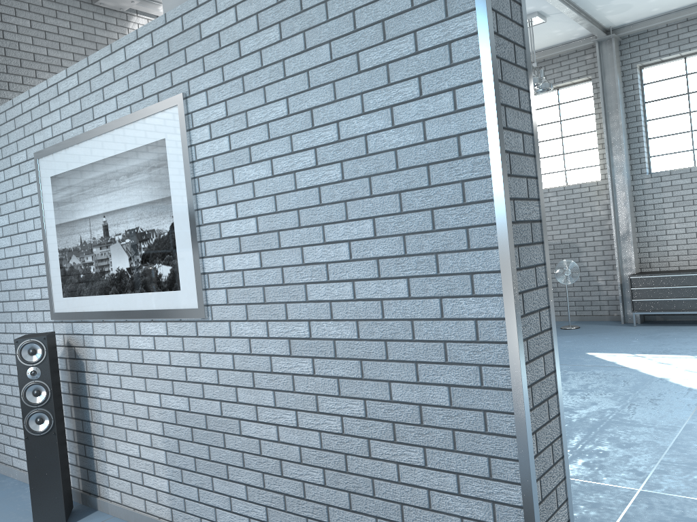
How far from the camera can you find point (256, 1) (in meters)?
2.38

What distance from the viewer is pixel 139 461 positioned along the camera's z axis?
3163mm

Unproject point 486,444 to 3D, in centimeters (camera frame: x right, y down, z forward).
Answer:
(43, 58, 189)

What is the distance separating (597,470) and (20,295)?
12.1 ft

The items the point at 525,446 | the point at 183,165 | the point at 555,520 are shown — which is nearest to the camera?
the point at 525,446

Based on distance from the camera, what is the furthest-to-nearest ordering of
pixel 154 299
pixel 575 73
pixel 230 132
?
pixel 575 73, pixel 154 299, pixel 230 132

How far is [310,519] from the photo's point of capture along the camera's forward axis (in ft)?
7.86

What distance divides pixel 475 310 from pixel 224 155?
130cm

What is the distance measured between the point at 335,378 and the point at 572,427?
2511 millimetres

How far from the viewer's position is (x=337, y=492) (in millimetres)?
2295

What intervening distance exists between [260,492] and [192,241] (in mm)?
1133

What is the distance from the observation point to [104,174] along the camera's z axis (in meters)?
3.15

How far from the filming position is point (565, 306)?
29.6 ft

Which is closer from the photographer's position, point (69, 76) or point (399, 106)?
point (399, 106)

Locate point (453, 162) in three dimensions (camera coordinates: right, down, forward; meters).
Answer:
(0.33, -0.31, 1.89)

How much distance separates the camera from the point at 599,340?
718cm

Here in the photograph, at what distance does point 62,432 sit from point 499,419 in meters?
2.63

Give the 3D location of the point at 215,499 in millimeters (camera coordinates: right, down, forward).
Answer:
(-612, 1100, 2775)

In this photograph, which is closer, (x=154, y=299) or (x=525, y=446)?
(x=525, y=446)

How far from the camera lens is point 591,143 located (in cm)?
881

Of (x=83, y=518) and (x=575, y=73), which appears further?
(x=575, y=73)

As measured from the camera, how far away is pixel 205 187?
2661mm

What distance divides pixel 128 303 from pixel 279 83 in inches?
57.2
